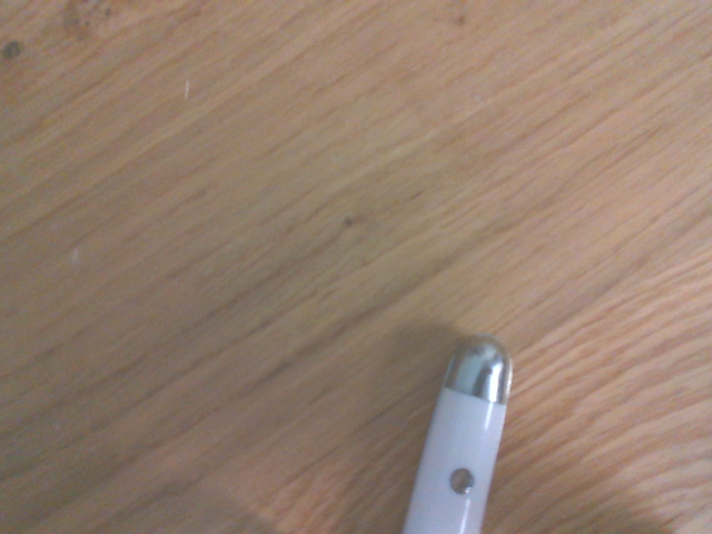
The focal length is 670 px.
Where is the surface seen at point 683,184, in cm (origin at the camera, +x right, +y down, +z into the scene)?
(7.3, -1.7, 15.2)

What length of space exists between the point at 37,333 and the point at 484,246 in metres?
0.099

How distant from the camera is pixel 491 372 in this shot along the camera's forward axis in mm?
137

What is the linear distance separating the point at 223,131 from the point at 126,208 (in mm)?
27

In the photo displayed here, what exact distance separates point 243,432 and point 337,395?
2.2 centimetres

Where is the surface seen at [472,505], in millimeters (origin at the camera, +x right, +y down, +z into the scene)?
(23, 48, 134)

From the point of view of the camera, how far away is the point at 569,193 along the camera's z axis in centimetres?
15.1

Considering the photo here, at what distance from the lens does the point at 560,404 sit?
0.491ft

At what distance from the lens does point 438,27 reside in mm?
152

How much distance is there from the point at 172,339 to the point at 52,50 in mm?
69

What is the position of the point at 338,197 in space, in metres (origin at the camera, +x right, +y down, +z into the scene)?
(-0.004, -0.014, 0.150)

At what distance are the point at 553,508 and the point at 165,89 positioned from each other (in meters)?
0.125

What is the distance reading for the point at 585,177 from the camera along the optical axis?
0.498ft

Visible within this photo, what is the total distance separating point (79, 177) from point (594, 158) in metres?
0.114

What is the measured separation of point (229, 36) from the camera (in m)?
0.151

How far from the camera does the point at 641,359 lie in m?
0.151

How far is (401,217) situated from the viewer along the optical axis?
15.0cm

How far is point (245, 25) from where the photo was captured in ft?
0.495
